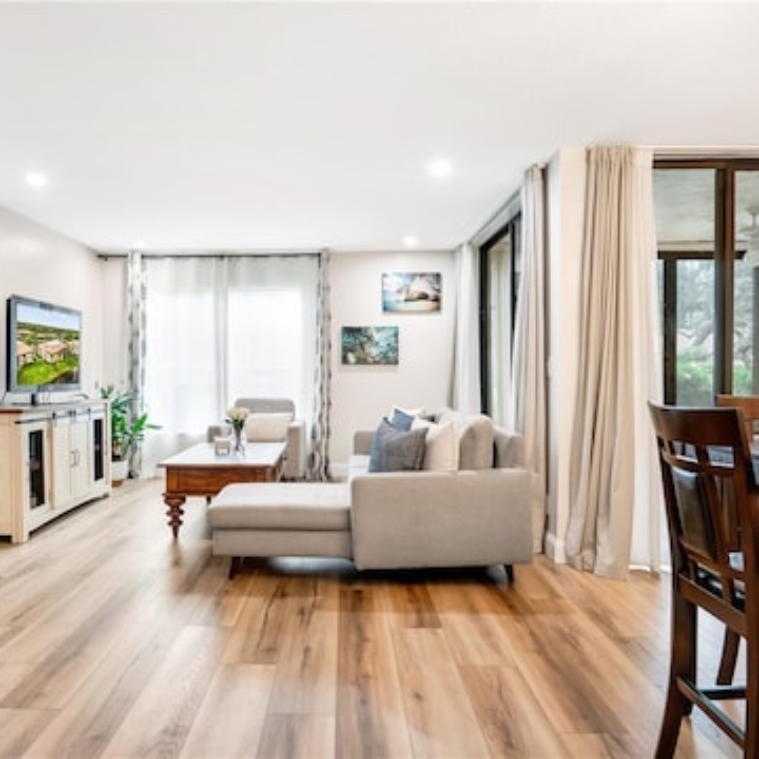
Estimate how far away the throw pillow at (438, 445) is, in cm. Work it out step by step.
Edge pixels: (441, 421), (441, 471)
True size: about 27.5 cm
Apparent size = 471 - 421 = 50 px
Focal length: about 600 px
Distance = focal length * true size / apparent size = 600 * 27.5 / 50 = 330.0 cm
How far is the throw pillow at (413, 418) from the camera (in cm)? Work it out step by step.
Edge pixels: (386, 416), (433, 423)
True size: about 33.4 cm
Apparent size = sqrt((433 - 386)^2 + (423 - 416)^2) = 48 px
Distance = focal length * true size / apparent size = 600 * 33.4 / 48 = 417.5 cm
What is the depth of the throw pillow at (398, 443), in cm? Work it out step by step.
Edge pixels: (371, 446), (425, 446)
True size: about 31.2 cm
Apparent size = 425 - 371 = 54 px
Distance = focal length * true size / apparent size = 600 * 31.2 / 54 = 346.7 cm
